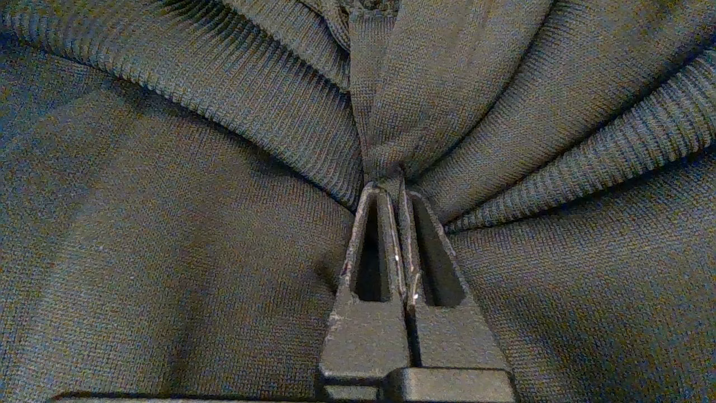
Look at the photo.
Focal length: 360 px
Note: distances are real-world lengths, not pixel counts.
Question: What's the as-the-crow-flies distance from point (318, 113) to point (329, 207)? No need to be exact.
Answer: Roughly 3 cm.

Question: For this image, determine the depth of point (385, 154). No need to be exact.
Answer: The depth is 11 cm.

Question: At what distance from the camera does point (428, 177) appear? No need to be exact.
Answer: About 12 cm.

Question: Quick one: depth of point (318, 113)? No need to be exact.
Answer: 12 cm, roughly.

